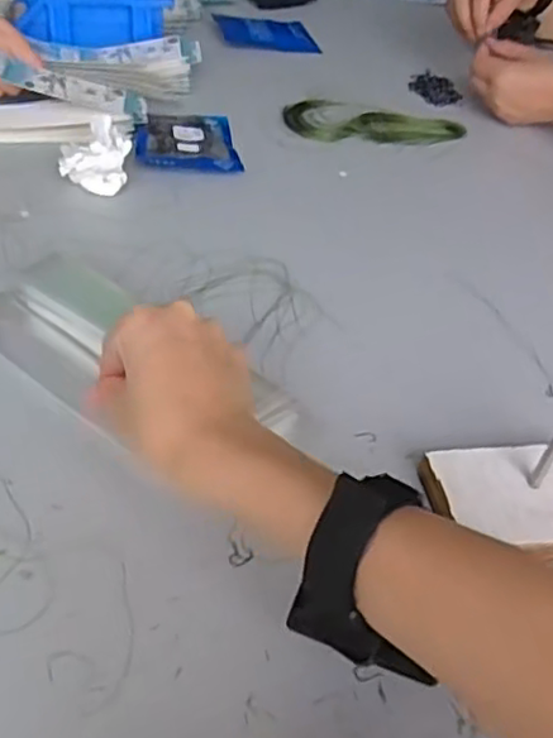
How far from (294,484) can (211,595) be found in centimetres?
10.5

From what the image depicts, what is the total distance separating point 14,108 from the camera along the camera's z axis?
0.686 metres

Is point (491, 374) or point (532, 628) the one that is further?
point (491, 374)

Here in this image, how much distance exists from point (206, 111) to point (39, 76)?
0.582ft

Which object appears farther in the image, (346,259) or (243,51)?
(243,51)

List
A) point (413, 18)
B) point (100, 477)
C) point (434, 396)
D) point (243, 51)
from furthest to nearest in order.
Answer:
point (413, 18) > point (243, 51) > point (434, 396) > point (100, 477)

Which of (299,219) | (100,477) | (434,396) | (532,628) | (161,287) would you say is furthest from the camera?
(299,219)

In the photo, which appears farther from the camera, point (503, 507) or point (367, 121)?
point (367, 121)

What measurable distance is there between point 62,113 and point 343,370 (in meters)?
0.374

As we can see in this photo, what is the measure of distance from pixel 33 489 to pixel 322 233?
0.327 m

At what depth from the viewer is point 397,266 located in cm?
60.9

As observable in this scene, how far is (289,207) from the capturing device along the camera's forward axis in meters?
0.659

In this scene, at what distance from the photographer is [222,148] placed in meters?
0.732

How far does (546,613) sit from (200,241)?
1.423 ft

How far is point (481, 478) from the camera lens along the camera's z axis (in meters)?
0.443

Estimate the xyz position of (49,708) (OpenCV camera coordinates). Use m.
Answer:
(-0.098, 0.146, 0.337)

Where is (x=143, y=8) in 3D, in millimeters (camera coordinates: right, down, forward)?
(-145, -395, 829)

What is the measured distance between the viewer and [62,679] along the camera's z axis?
34.7cm

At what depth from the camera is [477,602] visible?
26.3cm

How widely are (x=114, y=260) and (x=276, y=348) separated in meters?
0.148

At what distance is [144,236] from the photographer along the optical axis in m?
0.612

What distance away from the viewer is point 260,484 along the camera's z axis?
31.6 cm

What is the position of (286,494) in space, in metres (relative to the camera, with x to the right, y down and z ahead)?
(0.004, 0.050, 0.312)
